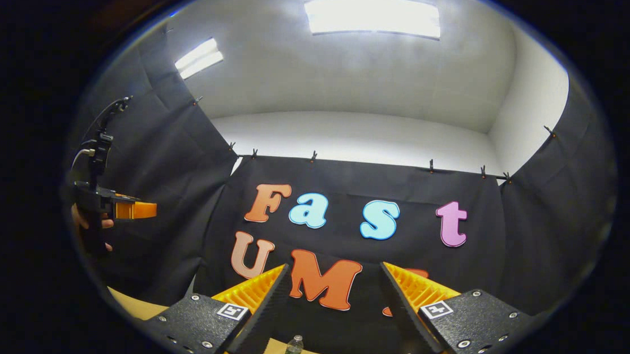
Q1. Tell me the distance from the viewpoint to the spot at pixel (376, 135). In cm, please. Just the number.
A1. 165.9

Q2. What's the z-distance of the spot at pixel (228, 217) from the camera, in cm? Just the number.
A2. 98.2

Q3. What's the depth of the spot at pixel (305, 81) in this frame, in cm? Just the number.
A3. 169.2

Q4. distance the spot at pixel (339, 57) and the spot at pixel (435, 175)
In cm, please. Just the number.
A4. 139.5

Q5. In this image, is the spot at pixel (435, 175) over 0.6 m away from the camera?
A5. yes

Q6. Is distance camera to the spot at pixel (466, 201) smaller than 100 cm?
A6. yes

